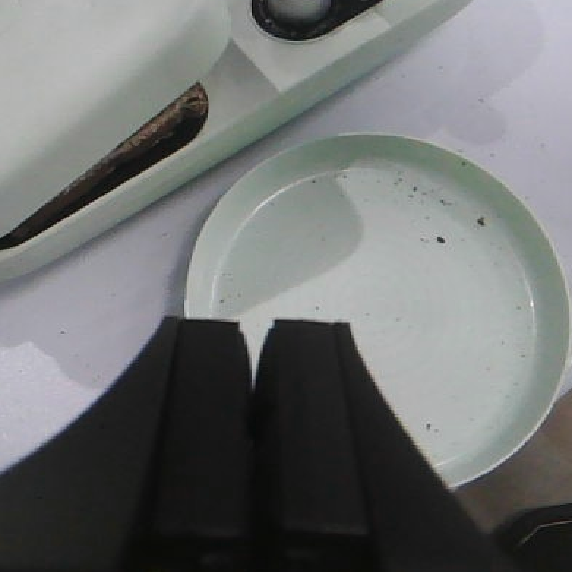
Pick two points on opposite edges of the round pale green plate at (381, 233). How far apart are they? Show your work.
Real size ≈ 18.2 cm
Edge pixels: (240, 181), (557, 386)
Size in the image = √((557 − 240)² + (386 − 181)²) = 378 px
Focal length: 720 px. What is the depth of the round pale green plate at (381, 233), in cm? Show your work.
Distance = focal length × real size ÷ size in the image = 720 × 18.2 ÷ 378 = 34.7 cm
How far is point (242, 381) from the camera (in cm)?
9.2
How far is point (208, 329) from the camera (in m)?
0.104
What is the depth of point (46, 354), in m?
0.367
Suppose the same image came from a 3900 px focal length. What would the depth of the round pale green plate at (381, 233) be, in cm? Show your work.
Distance = focal length × real size ÷ size in the image = 3900 × 18.2 ÷ 378 = 187.8 cm
